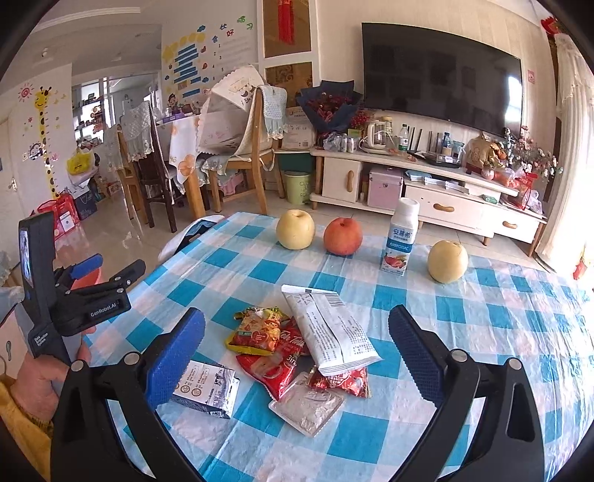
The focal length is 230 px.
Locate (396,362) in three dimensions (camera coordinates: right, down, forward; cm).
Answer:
(12.7, 15.1, 25.0)

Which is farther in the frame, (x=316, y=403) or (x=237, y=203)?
(x=237, y=203)

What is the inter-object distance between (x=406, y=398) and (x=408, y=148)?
5.347 ft

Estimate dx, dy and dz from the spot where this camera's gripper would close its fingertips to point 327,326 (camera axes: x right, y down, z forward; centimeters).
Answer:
(3.4, 6.3, 13.8)

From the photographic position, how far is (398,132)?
1380mm

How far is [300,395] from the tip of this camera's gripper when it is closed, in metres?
0.156

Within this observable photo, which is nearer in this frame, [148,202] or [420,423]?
[420,423]

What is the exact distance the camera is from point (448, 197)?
1181 millimetres

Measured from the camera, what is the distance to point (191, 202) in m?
1.472

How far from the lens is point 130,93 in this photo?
10.250 ft

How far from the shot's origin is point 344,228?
423mm

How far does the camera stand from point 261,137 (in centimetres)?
136.1

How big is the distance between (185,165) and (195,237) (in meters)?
1.021

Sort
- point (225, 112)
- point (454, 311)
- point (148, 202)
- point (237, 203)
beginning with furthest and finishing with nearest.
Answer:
point (237, 203) → point (148, 202) → point (225, 112) → point (454, 311)

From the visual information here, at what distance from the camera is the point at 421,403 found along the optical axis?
0.193 m

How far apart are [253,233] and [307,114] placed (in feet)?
3.994

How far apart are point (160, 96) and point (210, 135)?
68.74 inches

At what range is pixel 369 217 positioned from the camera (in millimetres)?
1519

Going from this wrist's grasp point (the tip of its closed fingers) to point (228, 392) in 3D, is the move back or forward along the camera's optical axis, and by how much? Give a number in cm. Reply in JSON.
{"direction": "forward", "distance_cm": 7.1}

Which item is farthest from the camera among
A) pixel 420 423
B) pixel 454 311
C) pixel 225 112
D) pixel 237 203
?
pixel 237 203

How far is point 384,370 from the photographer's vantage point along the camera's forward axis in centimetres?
24.2

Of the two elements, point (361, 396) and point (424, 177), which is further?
point (424, 177)

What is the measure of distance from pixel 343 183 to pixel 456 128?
3.135 ft

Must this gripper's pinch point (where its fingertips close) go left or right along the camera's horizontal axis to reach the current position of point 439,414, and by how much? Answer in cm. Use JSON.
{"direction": "right", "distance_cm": 3.7}

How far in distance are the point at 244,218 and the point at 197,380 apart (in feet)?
1.483

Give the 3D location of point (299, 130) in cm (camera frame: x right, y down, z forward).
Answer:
(0.5, -84.6, 153.0)

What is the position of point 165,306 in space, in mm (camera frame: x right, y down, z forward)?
(-231, 105, 337)
